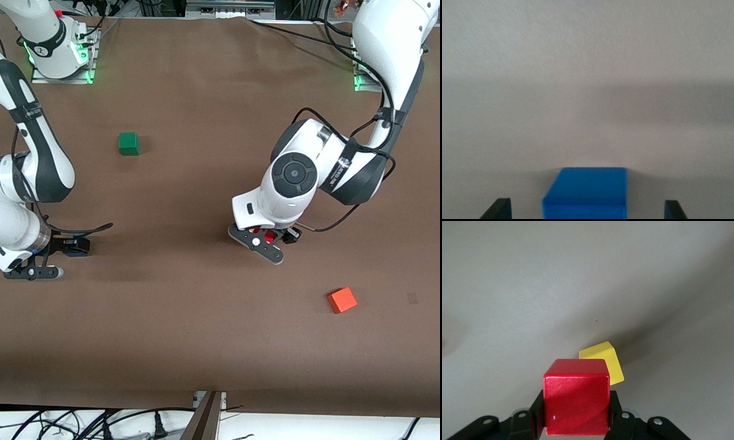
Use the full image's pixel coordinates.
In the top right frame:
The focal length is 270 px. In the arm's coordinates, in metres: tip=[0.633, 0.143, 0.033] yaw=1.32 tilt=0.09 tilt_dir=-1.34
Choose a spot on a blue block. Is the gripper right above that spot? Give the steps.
Blue block: pixel (587, 218)
Spot straight below the gripper: (590, 206)
Gap right in the picture ≈ 0.000 m
Gap up in the picture ≈ 0.003 m
Picture right, in the arm's axes = (cos(yaw), sin(yaw)) = (cos(1.32), sin(1.32)) = (0.248, 0.969)
Picture up, in the arm's axes = (-sin(yaw), cos(yaw)) = (-0.969, 0.248)
Move = gap right × picture right + gap up × picture up = 0.000 × (0.248, 0.969) + 0.003 × (-0.969, 0.248) = (-0.003, 0.001) m
New position = tip + move = (0.633, 0.143) + (-0.003, 0.001) = (0.630, 0.144) m
Length of the move = √((-0.003)² + 0.001²) = 0.003 m
Lined up (within 0.02 m)? 0.003 < 0.02, so yes
